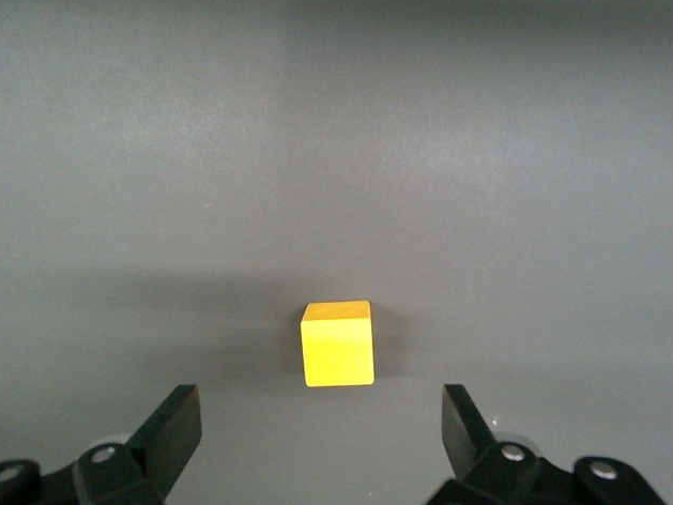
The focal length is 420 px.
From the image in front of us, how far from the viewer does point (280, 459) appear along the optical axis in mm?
361

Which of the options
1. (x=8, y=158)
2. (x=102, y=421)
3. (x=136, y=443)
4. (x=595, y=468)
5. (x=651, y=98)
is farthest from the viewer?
(x=102, y=421)

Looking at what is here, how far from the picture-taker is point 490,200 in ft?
1.056

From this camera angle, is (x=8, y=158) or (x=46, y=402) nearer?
(x=8, y=158)

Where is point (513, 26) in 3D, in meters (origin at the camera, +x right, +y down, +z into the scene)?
(0.132, -0.169, 0.305)

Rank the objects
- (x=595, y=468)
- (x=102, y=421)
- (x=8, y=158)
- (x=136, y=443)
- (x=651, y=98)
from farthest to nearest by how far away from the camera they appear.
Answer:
(x=102, y=421) → (x=8, y=158) → (x=651, y=98) → (x=136, y=443) → (x=595, y=468)

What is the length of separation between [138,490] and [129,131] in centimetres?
30.8

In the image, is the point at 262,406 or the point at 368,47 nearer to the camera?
the point at 368,47

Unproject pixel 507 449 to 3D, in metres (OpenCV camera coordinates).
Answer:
(0.044, 0.050, 0.104)

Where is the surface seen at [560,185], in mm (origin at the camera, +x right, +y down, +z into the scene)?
(174, -52, 318)

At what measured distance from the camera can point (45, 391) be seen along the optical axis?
36.2 cm

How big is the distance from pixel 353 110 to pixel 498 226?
0.474 feet

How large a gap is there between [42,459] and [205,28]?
1.306 ft

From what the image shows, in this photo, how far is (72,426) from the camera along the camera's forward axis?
0.366m

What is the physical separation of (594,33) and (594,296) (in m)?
0.200

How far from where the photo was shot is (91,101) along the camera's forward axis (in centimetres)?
32.7

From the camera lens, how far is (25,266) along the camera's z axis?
348 millimetres

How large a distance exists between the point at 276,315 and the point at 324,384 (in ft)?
0.248

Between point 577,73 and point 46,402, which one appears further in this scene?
point 46,402

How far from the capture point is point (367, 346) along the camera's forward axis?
29.0cm

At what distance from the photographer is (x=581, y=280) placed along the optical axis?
0.327 m

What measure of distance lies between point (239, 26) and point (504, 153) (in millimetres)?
225

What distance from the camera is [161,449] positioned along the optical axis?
12.1 cm
